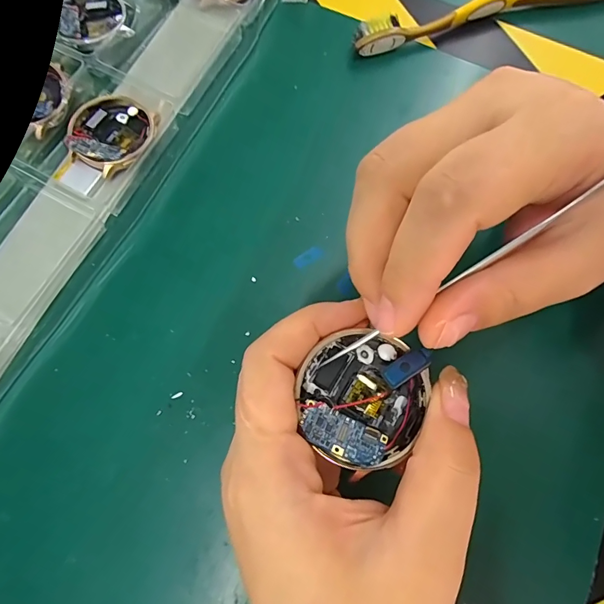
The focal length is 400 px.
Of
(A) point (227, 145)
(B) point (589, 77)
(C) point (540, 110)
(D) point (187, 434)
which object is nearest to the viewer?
(C) point (540, 110)

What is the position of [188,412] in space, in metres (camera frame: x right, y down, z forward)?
(-0.054, 0.052, 0.191)

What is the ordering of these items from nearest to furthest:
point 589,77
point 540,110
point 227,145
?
point 540,110
point 227,145
point 589,77

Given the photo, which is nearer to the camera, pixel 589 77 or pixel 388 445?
pixel 388 445

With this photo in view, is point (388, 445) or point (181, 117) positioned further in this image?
point (181, 117)

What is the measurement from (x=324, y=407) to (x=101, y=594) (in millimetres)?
138

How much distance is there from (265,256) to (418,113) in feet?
0.42

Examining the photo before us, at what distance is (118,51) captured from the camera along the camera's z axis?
0.812 ft

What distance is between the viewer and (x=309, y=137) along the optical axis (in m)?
0.23

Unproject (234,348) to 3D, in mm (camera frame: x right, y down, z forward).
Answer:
(-33, 23, 200)

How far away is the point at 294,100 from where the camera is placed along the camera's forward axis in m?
0.24

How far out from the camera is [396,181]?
0.12m

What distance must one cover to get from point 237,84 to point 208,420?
191 mm

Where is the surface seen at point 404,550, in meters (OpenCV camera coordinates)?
(0.027, 0.066, 0.107)

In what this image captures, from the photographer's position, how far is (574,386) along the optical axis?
208 millimetres

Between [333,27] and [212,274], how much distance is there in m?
0.18

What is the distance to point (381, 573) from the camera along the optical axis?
106 millimetres

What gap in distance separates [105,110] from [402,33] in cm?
17.8

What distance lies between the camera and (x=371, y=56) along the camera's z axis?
24.7cm

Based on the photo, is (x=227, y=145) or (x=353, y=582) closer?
(x=353, y=582)

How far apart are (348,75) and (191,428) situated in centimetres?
21.9

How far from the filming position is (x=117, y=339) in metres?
0.20

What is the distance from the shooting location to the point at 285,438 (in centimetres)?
11.8
